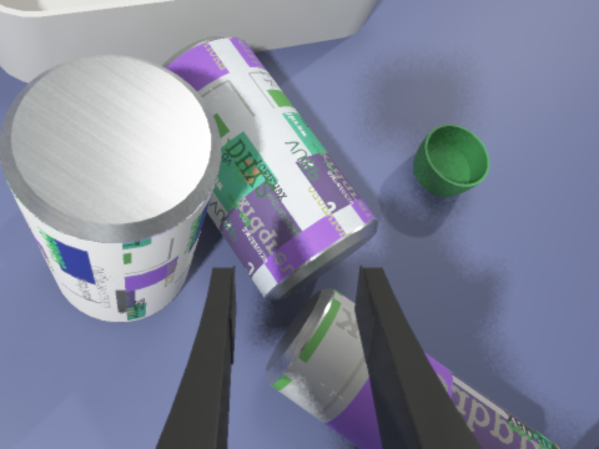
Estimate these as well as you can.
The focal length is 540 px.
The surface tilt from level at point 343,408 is 52 deg.
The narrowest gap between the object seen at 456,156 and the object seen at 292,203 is 66 mm.
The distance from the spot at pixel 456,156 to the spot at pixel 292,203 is 155 mm.
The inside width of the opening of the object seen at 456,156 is 39 mm.
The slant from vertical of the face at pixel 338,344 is 85 deg.
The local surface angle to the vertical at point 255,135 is 78 deg.
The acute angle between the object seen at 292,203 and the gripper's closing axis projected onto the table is 56 deg.
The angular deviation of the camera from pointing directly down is 27 deg.
